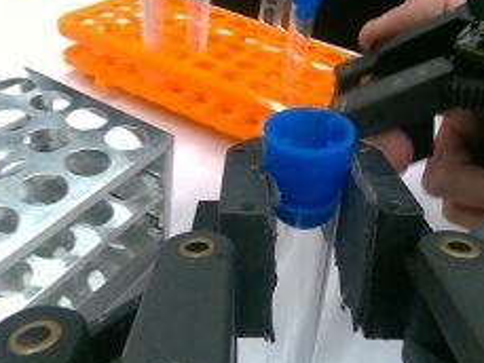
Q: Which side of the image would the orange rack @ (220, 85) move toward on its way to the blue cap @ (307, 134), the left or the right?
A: right
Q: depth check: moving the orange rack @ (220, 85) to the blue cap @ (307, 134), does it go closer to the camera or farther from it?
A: closer
